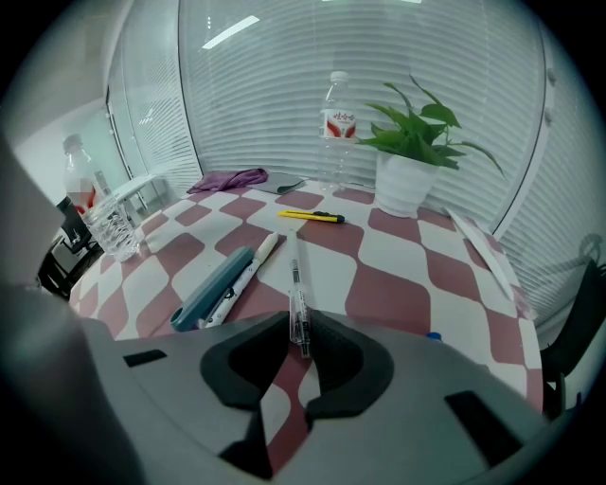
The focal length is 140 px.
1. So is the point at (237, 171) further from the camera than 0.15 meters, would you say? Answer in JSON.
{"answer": true}
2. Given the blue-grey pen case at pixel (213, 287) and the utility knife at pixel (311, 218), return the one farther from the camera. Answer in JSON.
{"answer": "utility knife"}
